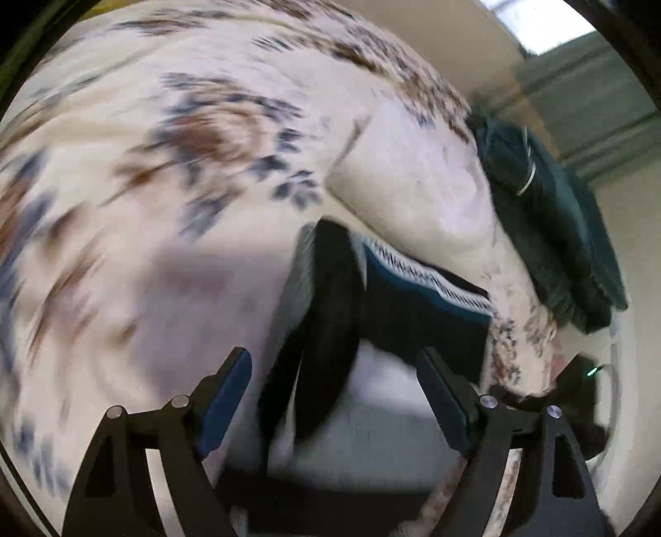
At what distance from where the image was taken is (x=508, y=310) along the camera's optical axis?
1.433ft

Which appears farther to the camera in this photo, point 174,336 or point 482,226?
point 482,226

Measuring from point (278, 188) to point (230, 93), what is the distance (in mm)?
144

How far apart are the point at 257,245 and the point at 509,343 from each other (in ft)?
1.634

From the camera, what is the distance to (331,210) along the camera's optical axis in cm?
25.9

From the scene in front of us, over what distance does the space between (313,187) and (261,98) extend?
138 mm

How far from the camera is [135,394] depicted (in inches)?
4.87

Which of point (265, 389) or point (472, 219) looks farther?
point (472, 219)

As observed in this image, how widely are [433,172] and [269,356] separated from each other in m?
0.304

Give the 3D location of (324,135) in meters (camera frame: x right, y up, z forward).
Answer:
(-0.008, 0.176, 0.272)

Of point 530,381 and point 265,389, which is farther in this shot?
point 530,381

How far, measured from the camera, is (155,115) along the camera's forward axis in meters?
0.167

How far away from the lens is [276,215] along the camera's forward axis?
0.730ft

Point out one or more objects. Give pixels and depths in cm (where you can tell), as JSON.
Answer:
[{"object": "small knitted garment", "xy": [413, 313]}, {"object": "dark green folded cloth", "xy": [549, 231]}, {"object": "flower-patterned bed cover", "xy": [165, 165], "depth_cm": 17.3}]

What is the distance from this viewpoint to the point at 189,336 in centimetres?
15.7

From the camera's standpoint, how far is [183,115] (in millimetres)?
186

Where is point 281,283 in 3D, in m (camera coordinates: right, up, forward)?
(-0.041, -0.002, 0.207)

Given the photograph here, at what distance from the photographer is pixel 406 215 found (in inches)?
10.59
